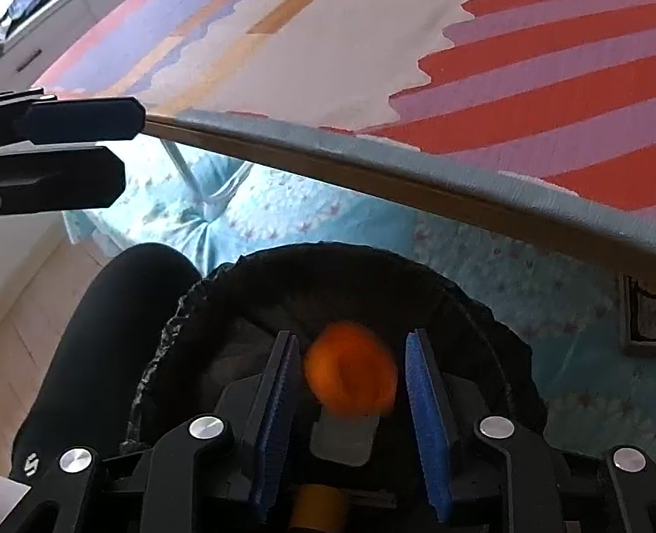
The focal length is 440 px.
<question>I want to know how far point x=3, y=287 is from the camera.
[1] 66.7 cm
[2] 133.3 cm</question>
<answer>2</answer>
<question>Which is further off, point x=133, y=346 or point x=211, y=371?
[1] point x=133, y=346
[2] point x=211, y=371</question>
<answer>1</answer>
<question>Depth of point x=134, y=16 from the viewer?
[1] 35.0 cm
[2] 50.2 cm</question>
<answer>1</answer>
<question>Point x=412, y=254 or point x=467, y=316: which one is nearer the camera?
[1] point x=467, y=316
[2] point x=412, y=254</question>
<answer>1</answer>
